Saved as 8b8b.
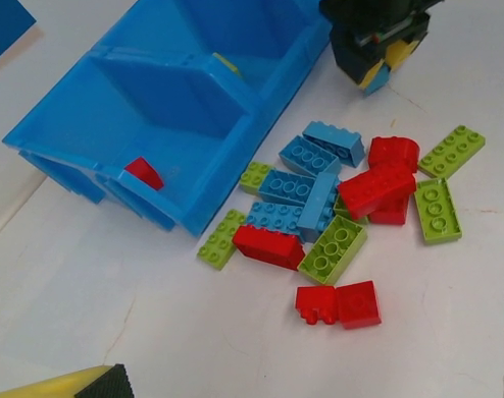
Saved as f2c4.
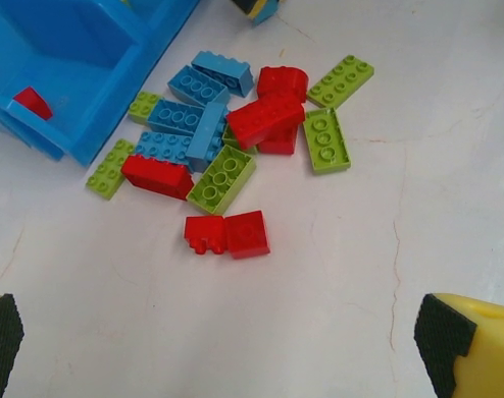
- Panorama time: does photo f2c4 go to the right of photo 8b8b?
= yes
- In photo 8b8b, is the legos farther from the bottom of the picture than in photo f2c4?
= no
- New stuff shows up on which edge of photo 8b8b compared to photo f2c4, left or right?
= left
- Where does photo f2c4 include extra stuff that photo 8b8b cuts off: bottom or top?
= bottom
